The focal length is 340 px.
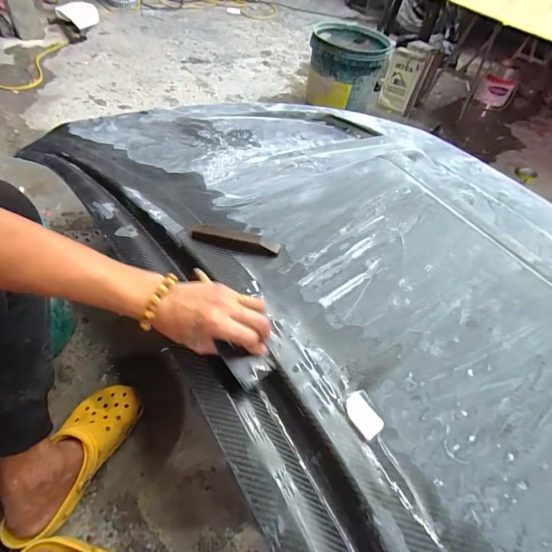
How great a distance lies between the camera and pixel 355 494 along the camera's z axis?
339mm

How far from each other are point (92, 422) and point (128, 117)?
2.091 feet

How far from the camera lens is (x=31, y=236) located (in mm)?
328

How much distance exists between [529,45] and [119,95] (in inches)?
82.93

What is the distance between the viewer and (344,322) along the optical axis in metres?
0.45

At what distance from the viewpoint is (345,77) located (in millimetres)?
1266

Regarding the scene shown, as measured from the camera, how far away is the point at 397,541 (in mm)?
318

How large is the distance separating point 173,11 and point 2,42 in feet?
3.36

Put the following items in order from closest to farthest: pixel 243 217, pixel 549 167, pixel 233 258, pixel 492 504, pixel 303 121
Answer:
pixel 492 504 < pixel 233 258 < pixel 243 217 < pixel 303 121 < pixel 549 167

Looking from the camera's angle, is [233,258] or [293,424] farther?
[233,258]

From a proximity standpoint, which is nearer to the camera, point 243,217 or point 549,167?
point 243,217

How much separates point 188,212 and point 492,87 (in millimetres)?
1925

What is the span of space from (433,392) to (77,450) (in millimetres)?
542

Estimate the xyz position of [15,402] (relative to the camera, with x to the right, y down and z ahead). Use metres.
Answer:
(-0.350, 0.169, 0.450)

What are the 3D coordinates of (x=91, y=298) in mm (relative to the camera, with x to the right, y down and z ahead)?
(-194, 24, 353)

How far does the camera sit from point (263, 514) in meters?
0.33

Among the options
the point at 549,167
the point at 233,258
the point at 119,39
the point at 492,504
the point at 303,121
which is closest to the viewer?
the point at 492,504

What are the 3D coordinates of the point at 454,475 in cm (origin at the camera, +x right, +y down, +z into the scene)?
(18.9, 21.2, 35.7)

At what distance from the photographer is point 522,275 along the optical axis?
0.48m

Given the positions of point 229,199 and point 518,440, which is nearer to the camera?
point 518,440

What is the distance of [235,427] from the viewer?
1.242ft

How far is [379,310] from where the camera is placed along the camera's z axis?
1.508 ft

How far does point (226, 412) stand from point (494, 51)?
2411mm
